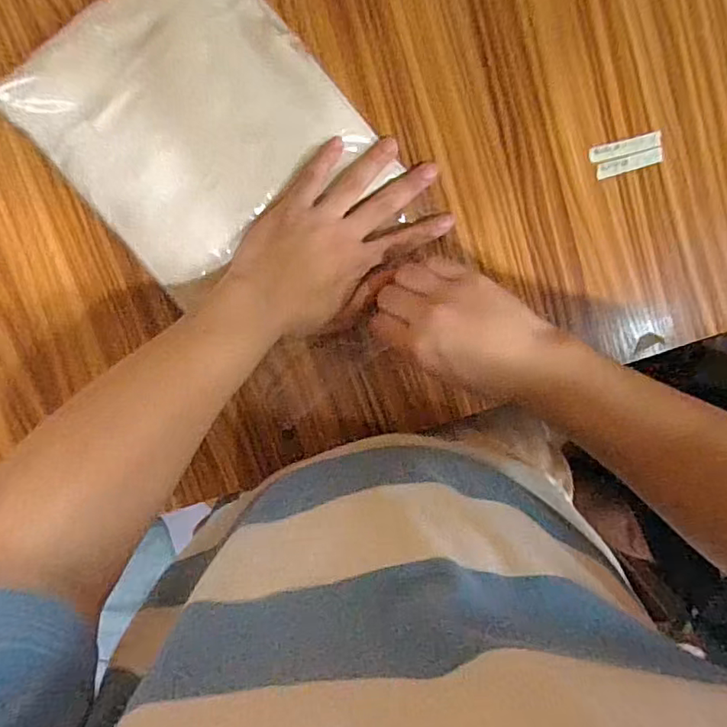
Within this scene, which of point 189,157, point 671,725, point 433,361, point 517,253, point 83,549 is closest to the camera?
point 671,725

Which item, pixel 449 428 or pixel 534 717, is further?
pixel 449 428

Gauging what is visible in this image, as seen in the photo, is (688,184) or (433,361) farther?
(688,184)

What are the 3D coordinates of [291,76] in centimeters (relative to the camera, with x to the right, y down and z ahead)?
(-5.6, -22.3, 43.4)

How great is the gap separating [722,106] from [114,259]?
53.1 cm

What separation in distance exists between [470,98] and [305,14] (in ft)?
0.484

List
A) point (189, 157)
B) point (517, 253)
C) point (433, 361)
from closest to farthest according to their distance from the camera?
point (433, 361) < point (189, 157) < point (517, 253)

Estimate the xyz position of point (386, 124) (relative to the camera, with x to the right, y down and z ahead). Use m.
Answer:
(0.019, -0.198, 0.463)

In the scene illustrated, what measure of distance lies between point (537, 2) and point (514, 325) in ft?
0.911

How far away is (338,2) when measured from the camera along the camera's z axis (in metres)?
0.446

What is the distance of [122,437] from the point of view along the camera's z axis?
0.994 feet

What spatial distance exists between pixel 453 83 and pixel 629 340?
27.3cm

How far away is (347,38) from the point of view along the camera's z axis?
0.452m

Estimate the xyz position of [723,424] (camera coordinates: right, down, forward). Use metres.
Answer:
(0.222, 0.037, 0.345)

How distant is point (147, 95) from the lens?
1.362 feet

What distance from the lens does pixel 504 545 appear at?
0.310 meters

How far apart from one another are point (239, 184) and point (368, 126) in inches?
4.57

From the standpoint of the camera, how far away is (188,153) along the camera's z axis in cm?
42.9

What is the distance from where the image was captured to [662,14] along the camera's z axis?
467mm

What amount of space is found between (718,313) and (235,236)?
16.90 inches

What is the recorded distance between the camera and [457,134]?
0.467 metres

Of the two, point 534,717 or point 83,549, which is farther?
point 83,549

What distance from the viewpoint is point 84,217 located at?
1.489ft
